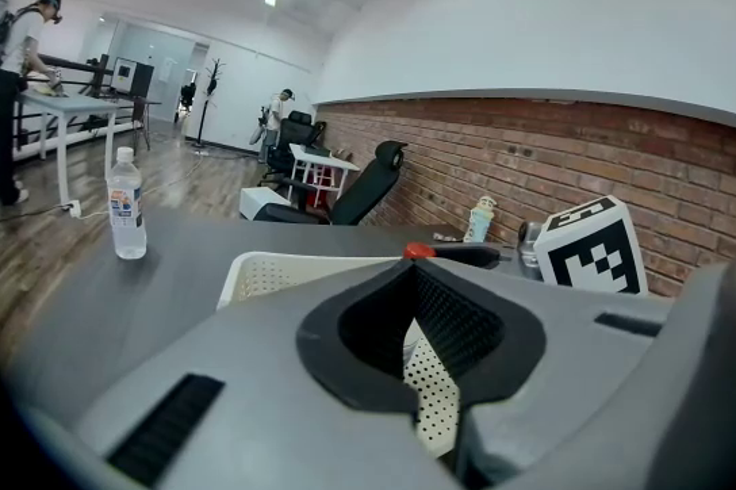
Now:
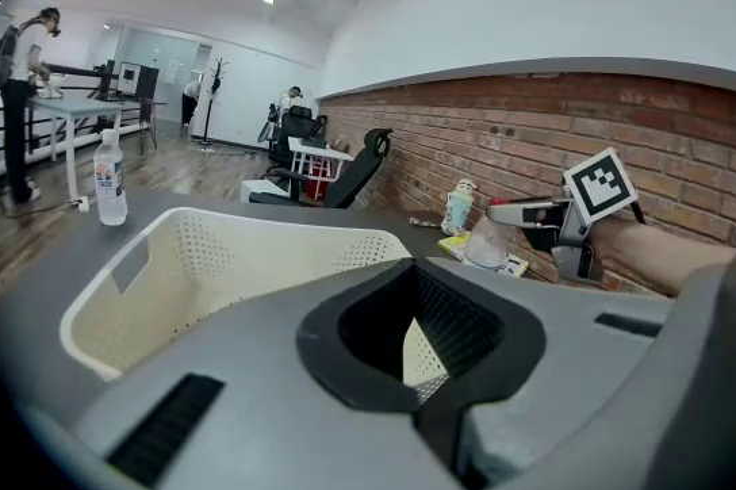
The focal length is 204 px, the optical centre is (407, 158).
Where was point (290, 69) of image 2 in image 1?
[288, 73]
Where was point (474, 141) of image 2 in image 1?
[491, 159]
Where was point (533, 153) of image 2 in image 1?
[550, 173]
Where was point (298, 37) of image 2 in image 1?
[297, 40]
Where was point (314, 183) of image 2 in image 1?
[315, 191]
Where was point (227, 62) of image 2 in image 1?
[224, 63]
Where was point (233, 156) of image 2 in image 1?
[228, 160]
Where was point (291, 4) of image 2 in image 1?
[292, 7]
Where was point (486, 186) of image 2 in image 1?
[504, 202]
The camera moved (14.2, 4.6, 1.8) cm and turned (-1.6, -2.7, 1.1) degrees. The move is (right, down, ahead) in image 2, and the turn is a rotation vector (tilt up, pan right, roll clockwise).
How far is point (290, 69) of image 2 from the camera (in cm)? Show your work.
In image 1: (288, 73)
Lens distortion: too large to triangulate
Depth: about 400.5 cm
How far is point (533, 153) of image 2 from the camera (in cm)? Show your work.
In image 1: (550, 173)
Lens distortion: too large to triangulate
Depth: about 65.9 cm
